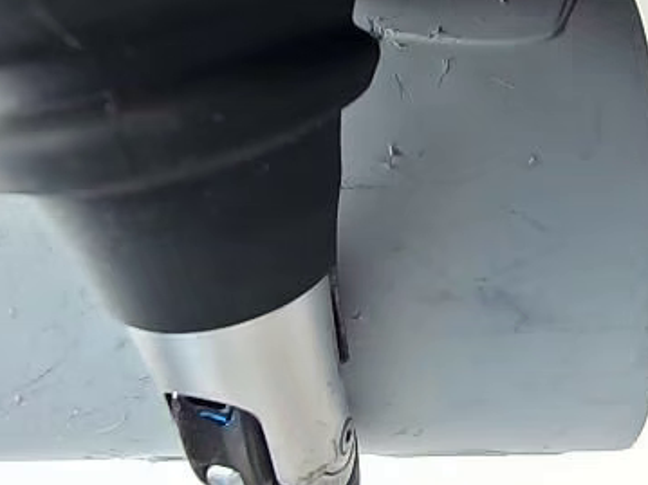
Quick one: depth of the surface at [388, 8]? Approximately 8.6 centimeters.
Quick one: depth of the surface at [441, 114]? Approximately 8.2 centimeters.
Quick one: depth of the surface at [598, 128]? Approximately 7.7 centimeters.
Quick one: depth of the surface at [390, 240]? Approximately 8.5 centimeters.
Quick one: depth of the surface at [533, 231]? Approximately 7.9 centimeters.
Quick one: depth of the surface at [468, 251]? Approximately 8.2 centimeters.
